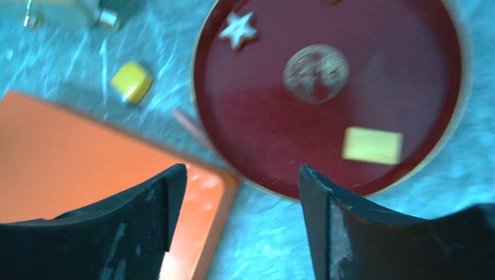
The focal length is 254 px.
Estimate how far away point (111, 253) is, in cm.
7.3
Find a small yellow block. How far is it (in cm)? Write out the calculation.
Pixel: (132, 82)
Edge pixels: (120, 96), (144, 67)
Size in pixels = √((144 − 120)² + (96 − 67)²) = 38 px
True size ≈ 5.0 cm
Distance from the camera = focal length × true size / size in pixels = 254 × 5.0 / 38 = 33.4 cm
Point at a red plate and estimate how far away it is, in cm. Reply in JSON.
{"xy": [263, 128], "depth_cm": 31.5}
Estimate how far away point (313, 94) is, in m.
0.306
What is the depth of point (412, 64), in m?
0.286
